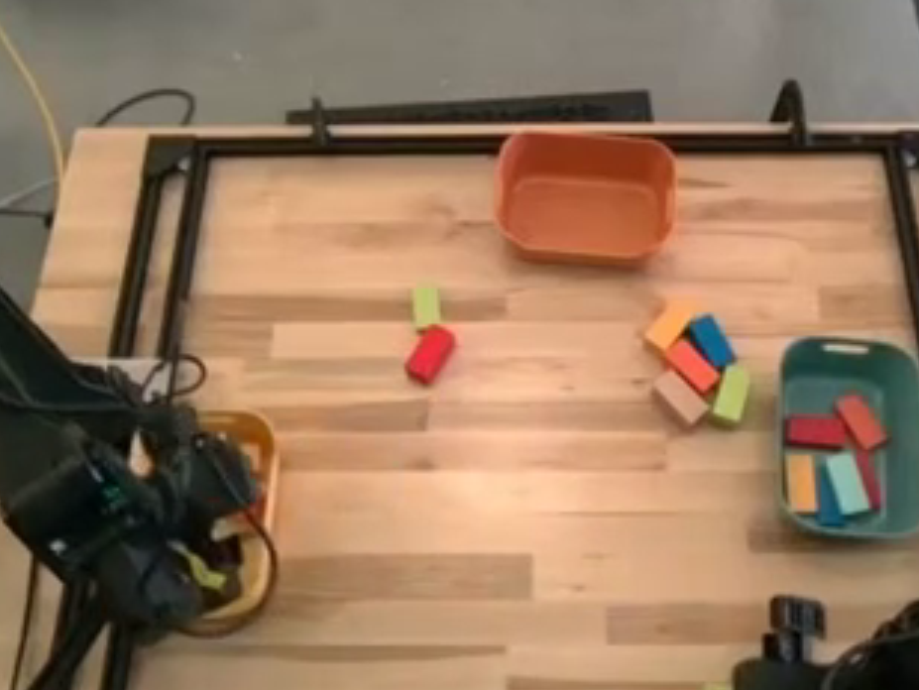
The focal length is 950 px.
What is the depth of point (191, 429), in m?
0.831
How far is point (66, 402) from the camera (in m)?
0.882
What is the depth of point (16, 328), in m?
0.817
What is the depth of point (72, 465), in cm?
65.5
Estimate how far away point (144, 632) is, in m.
0.690
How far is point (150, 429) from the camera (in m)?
0.839
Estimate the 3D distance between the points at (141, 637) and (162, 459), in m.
0.186
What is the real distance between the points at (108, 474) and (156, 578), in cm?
8.6
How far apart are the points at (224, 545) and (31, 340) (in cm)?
24.8
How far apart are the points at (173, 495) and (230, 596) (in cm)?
9.8
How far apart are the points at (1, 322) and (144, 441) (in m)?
0.156
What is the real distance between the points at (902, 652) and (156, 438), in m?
0.637
